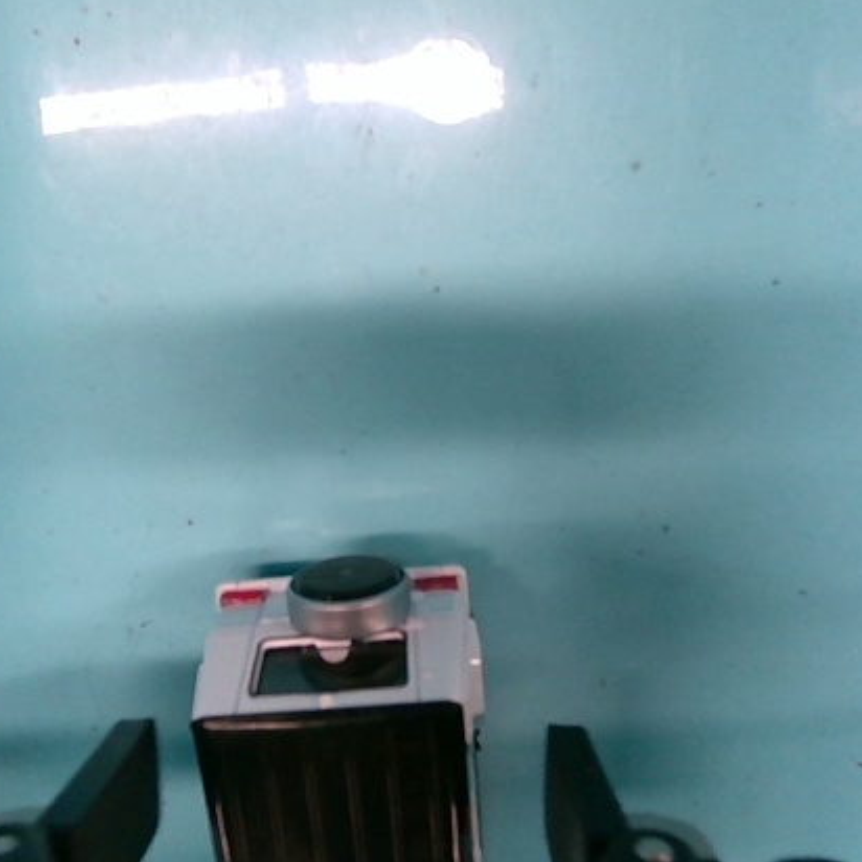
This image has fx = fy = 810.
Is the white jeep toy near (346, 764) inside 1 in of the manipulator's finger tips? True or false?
False.
